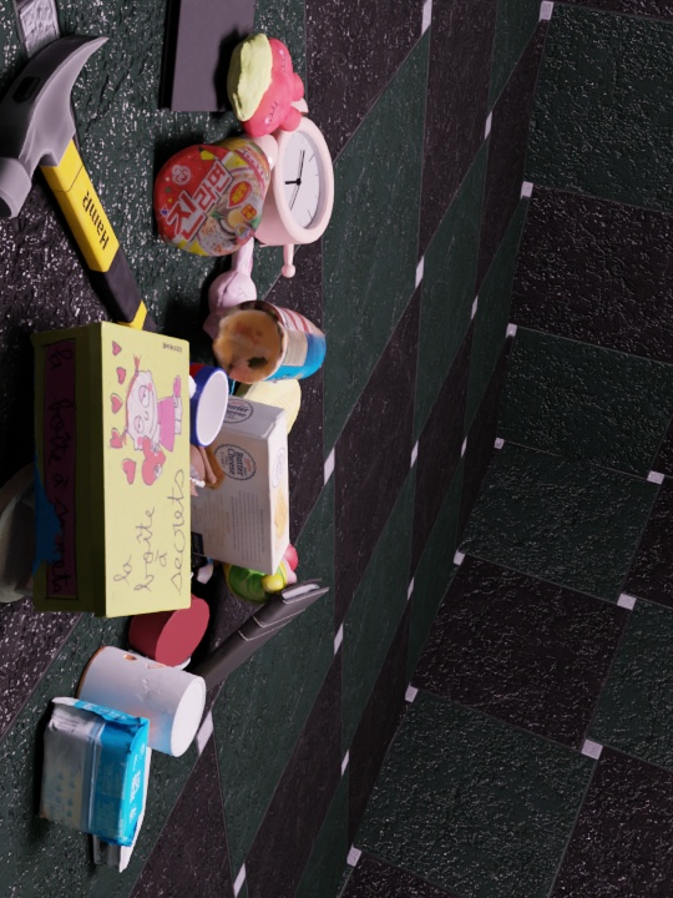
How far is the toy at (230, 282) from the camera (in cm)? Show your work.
Opposite edges: (251, 239), (212, 338)
Physical span ~ 11.1 cm
Span in the image = sqrt((251 - 212)**2 + (338 - 239)**2) = 106 px
Focal length ~ 1140 px
Depth = focal length * physical span / span in the image = 1140 * 11.1 / 106 = 119.4 cm
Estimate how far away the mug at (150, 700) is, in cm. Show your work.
Opposite edges: (82, 675), (201, 721)
Physical span ~ 12.7 cm
Span in the image = sqrt((201 - 82)**2 + (721 - 675)**2) = 128 px
Depth = focal length * physical span / span in the image = 1140 * 12.7 / 128 = 113.1 cm
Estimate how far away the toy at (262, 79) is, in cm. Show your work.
Opposite edges: (262, 32), (262, 137)
Physical span ~ 10.0 cm
Span in the image = 137 - 32 = 105 px
Depth = focal length * physical span / span in the image = 1140 * 10.0 / 105 = 108.6 cm
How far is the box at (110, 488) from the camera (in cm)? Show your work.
Opposite edges: (108, 322), (110, 618)
Physical span ~ 23.3 cm
Span in the image = sqrt((110 - 108)**2 + (618 - 322)**2) = 296 px
Depth = focal length * physical span / span in the image = 1140 * 23.3 / 296 = 89.7 cm
